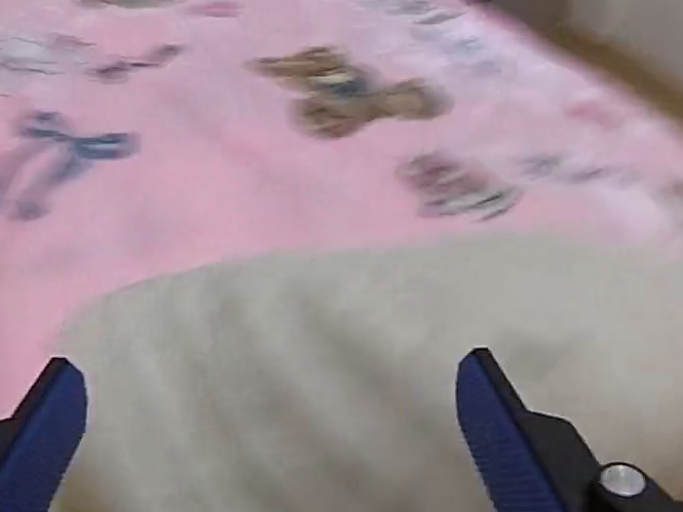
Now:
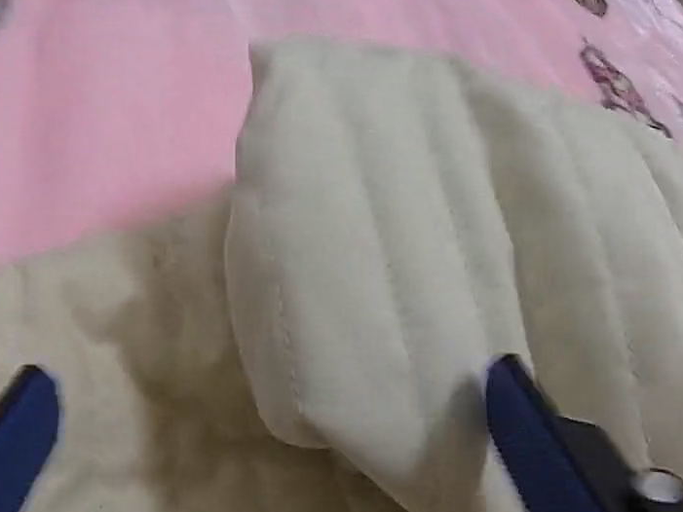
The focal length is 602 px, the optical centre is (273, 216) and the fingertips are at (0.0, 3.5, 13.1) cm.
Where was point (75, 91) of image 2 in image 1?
[7, 352]
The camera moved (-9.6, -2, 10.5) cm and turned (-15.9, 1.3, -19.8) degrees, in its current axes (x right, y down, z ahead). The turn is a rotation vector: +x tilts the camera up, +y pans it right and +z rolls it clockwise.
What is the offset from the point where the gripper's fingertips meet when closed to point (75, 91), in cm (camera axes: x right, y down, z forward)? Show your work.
In image 1: (7, 352)
Lens distortion: too large to triangulate
Estimated depth: about 23.7 cm
Right of the camera: about -8.2 cm
Down from the camera: about -5.2 cm
From the fingertips = (right, down, depth) - fingertips = (-8.2, -5.2, 23.7) - (0.0, 3.5, 13.1) = (-8.2, -8.7, 10.6) cm
Between the fingers? no
